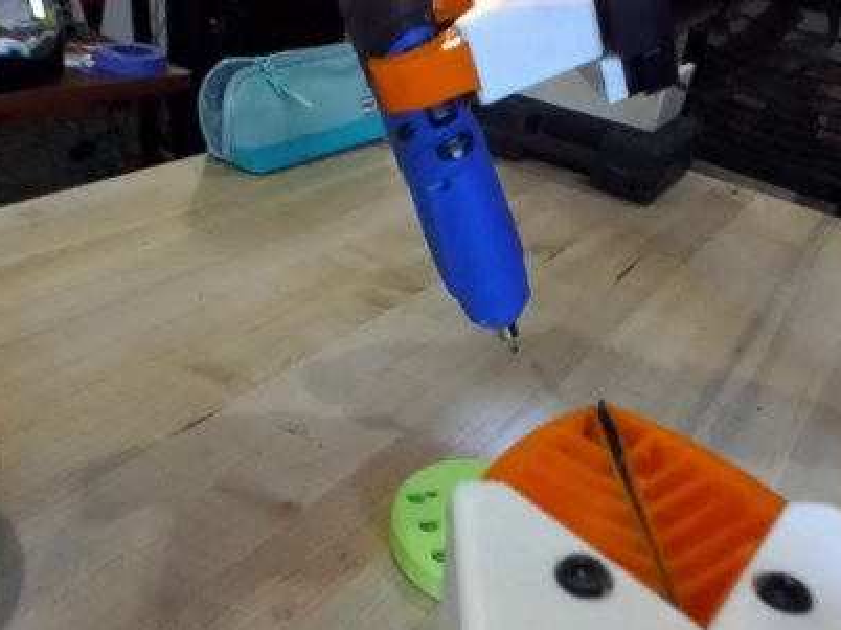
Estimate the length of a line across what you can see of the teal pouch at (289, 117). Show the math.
True size ≈ 10.0 cm
Endpoints: (277, 53), (298, 161)
Size in the image = √((298 - 277)² + (161 - 53)²) = 110 px
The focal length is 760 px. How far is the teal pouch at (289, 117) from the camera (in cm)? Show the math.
Depth = focal length × true size / size in the image = 760 × 10.0 / 110 = 69.1 cm
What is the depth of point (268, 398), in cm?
44.7
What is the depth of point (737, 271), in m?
0.677
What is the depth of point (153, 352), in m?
0.469
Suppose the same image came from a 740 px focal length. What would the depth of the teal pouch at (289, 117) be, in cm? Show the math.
Depth = focal length × true size / size in the image = 740 × 10.0 / 110 = 67.3 cm
